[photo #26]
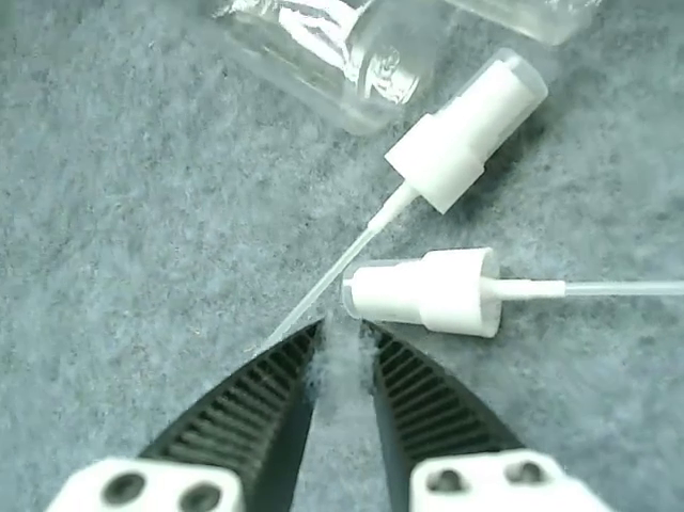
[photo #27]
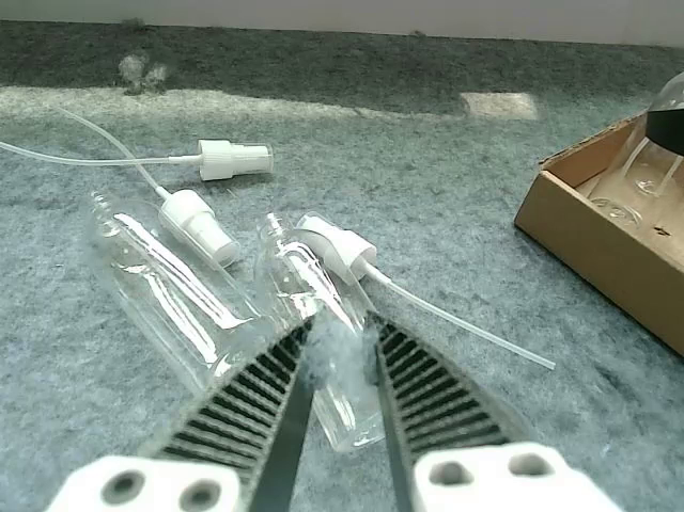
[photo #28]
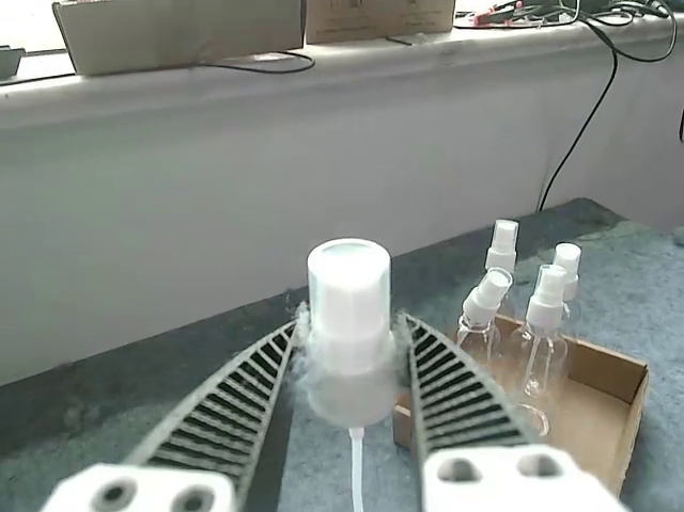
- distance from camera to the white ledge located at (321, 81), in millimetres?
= 443
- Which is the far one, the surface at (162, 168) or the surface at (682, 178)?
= surface at (682, 178)
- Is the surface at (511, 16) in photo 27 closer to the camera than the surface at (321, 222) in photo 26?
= Nope.
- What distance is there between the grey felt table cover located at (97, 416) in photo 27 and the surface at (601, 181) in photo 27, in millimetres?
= 327
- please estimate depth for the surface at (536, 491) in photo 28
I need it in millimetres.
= 70
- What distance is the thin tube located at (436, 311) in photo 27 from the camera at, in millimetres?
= 223
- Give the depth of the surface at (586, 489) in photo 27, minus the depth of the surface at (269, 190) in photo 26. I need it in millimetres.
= -98
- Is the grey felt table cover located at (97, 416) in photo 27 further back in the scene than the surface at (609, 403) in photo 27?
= Nope.
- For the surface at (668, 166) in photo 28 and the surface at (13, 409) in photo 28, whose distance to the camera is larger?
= surface at (668, 166) in photo 28
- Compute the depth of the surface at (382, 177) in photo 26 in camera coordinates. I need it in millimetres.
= 152
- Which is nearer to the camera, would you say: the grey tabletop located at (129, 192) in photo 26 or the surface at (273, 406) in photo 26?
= surface at (273, 406) in photo 26
